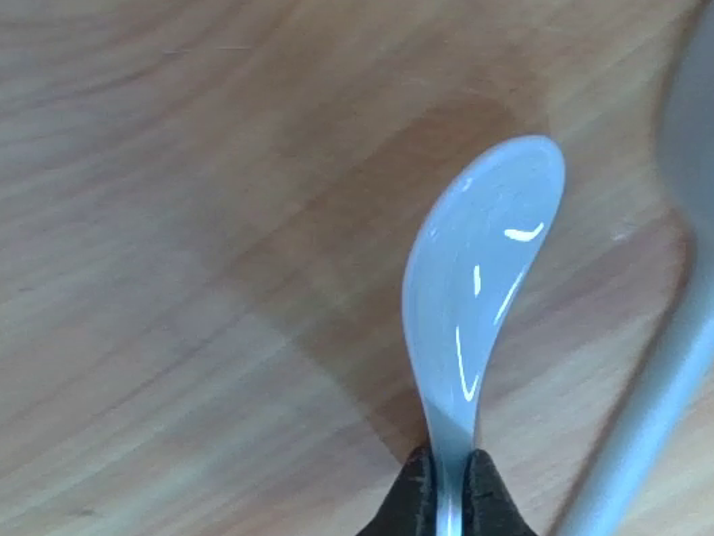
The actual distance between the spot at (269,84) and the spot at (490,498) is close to 6.0 centimetres.
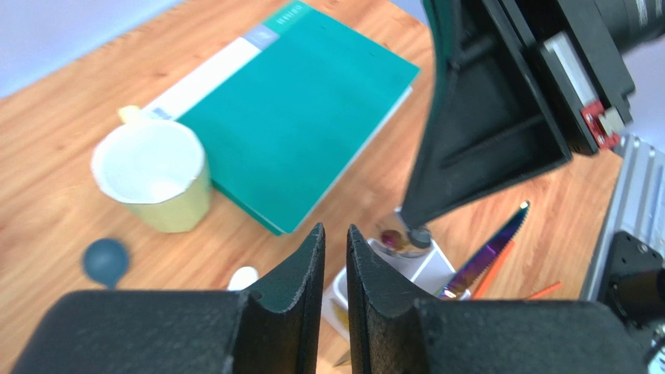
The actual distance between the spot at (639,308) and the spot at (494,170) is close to 39.8 centimetres.
